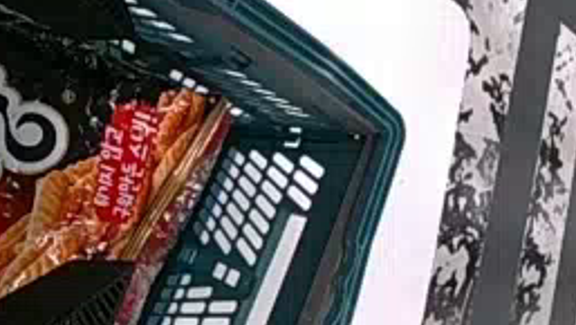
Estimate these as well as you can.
[INFO] depth to the spot at x=491, y=187 (feet): 6.5
[INFO] excess range of the spot at x=563, y=72 relative to the spot at x=411, y=110 (feet): 5.9
[INFO] the spot at x=431, y=99–the spot at x=563, y=72 distance (feet): 7.1
[INFO] distance from camera to the spot at x=559, y=79 (feet): 7.4
[INFO] the spot at x=512, y=202 depth (feet): 6.8
[INFO] the spot at x=431, y=99 depth value (feet): 1.6
